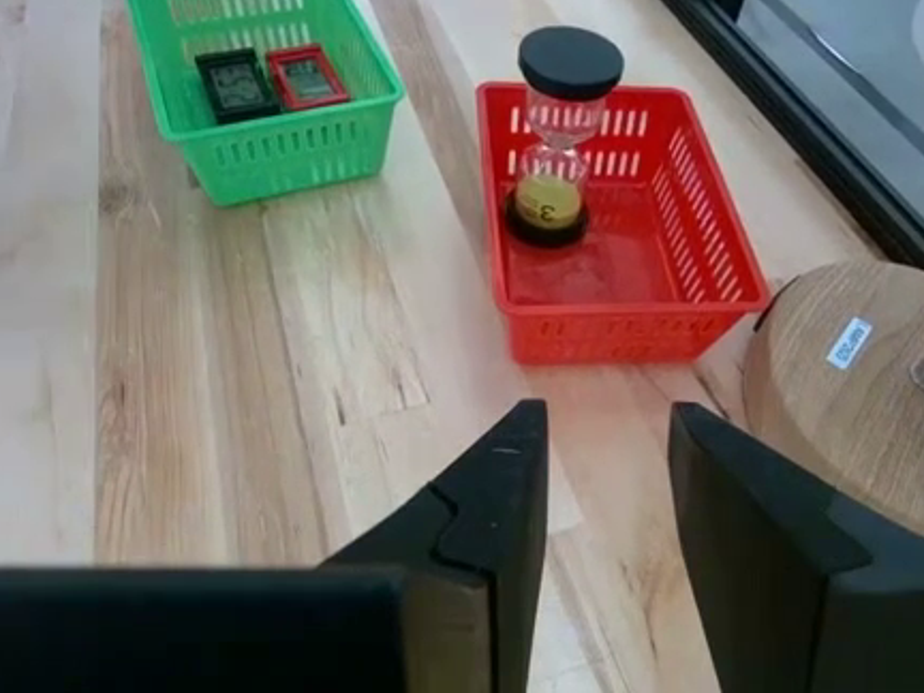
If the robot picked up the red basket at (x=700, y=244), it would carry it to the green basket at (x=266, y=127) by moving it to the left in the frame.
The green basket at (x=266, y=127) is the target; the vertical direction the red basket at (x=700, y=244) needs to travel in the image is up.
